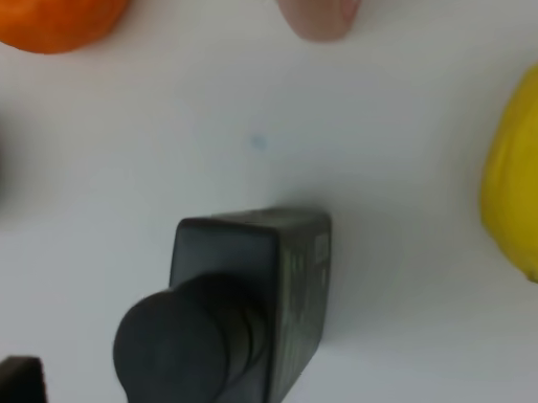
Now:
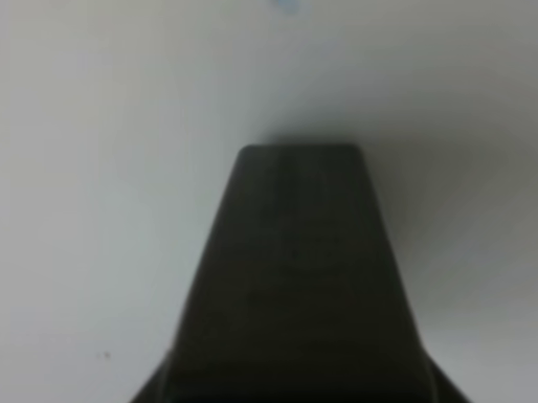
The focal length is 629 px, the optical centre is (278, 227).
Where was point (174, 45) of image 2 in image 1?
[193, 170]
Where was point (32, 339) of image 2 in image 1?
[77, 364]
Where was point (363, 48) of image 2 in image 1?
[295, 172]
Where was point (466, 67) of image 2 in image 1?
[348, 183]
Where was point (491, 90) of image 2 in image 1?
[362, 195]
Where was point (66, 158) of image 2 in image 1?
[122, 236]
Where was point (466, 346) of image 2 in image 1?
[360, 356]
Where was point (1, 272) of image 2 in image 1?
[66, 314]
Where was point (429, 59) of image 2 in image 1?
[329, 178]
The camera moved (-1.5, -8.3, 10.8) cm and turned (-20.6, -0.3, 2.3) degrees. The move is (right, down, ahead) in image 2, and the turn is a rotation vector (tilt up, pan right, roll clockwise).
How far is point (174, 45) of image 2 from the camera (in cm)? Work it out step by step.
In image 1: (193, 170)
Lens distortion: small
Without the rotation = (193, 170) rotated by (20.6, 0.3, -2.3) degrees = (180, -73)
Disparity in y = -73 − 45 = -118 px
Pixels from centre = -73 − 227 = -300 px
Depth = (focal length × move down − pixels from centre × move ahead) / disparity = (629 × (-8.3) − (-300) × 10.8) / (-118) = (-5220.7 − (-3240)) / (-118) = -1980.7 / (-118) = 16.8 cm
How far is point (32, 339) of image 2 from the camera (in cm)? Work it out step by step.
In image 1: (77, 364)
Lens distortion: small
Without the rotation = (77, 364) rotated by (20.6, 0.3, -2.3) degrees = (85, 143)
Disparity in y = 143 − 339 = -196 px
Pixels from centre = 143 − 227 = -84 px
Depth = (focal length × move down − pixels from centre × move ahead) / disparity = (629 × (-8.3) − (-84) × 10.8) / (-196) = (-5220.7 − (-907.2)) / (-196) = -4313.5 / (-196) = 22.0 cm
